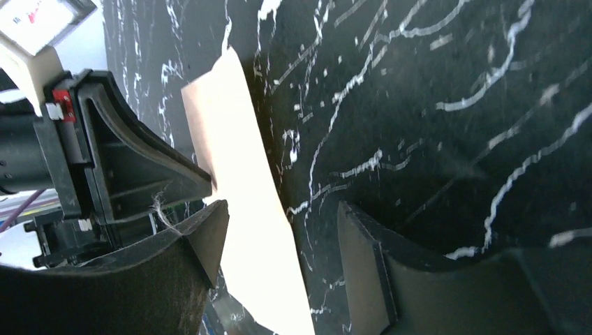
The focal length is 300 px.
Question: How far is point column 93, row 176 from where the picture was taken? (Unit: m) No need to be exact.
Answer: approximately 0.20 metres

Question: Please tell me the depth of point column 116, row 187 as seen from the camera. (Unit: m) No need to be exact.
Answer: approximately 0.22 metres

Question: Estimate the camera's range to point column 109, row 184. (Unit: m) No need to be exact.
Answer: approximately 0.22 metres

